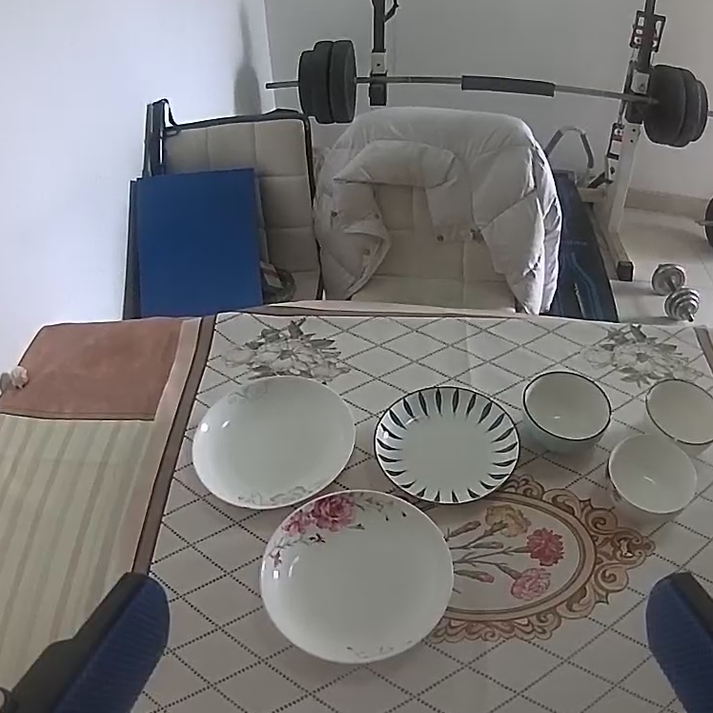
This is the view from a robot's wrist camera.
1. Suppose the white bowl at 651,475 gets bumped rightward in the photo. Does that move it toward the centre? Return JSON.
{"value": "no"}
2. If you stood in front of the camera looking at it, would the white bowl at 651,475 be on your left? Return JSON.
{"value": "yes"}
